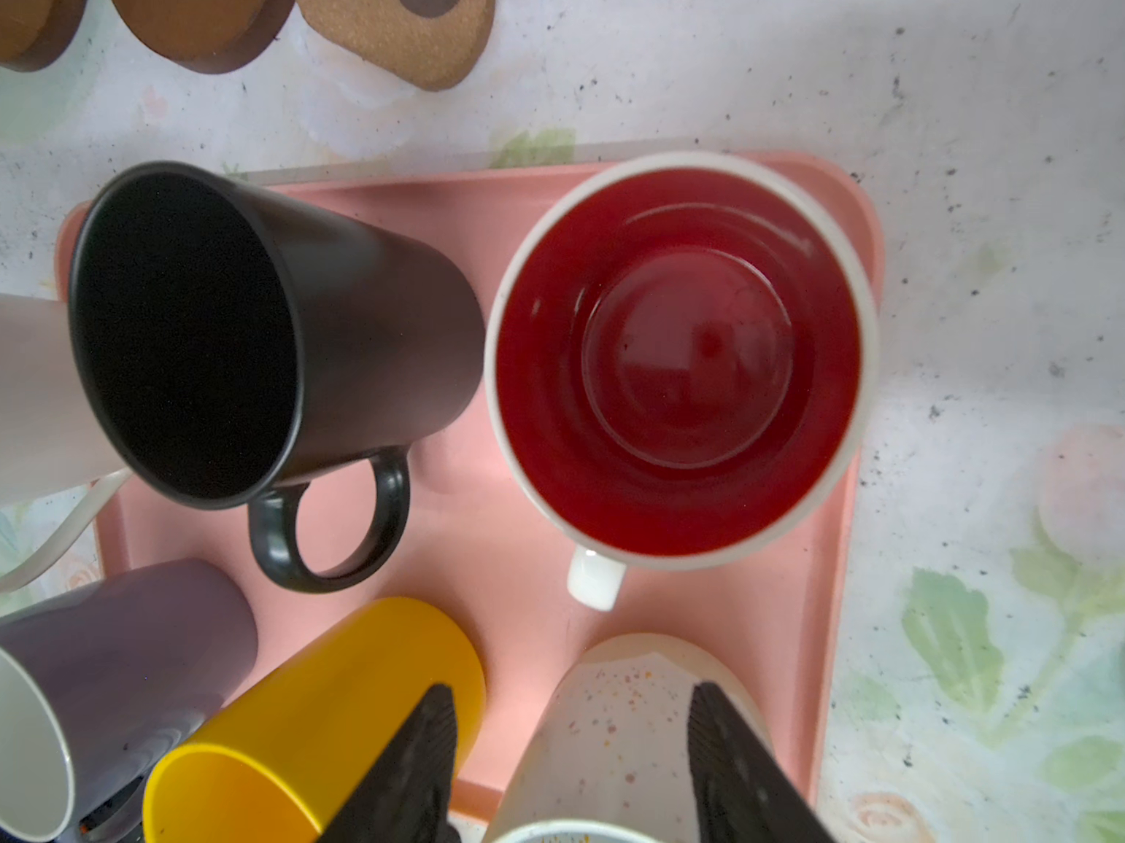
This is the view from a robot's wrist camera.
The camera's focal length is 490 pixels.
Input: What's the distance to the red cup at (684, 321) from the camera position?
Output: Somewhere near 17.0 cm.
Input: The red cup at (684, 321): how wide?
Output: Looks like 8.3 cm.
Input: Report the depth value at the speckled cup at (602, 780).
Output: Roughly 12.6 cm from the viewpoint.
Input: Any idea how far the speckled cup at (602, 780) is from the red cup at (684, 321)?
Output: The distance is about 13.1 cm.
